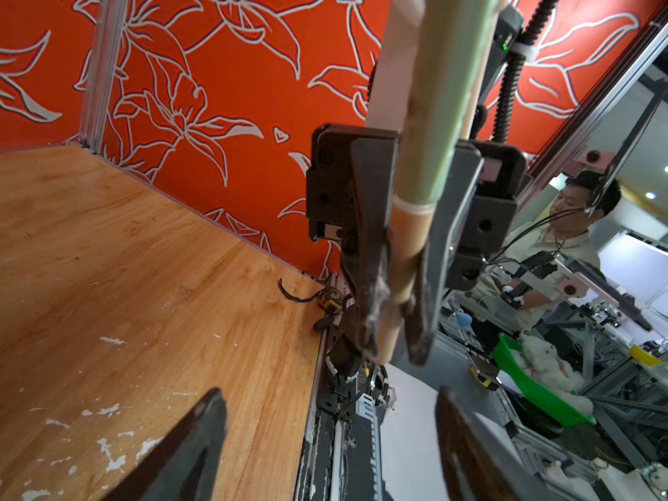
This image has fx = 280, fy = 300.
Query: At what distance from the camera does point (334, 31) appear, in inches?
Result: 23.4
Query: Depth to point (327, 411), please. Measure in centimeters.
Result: 46.3
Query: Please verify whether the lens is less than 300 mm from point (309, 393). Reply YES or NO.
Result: NO.
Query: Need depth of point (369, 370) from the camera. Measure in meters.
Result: 0.578
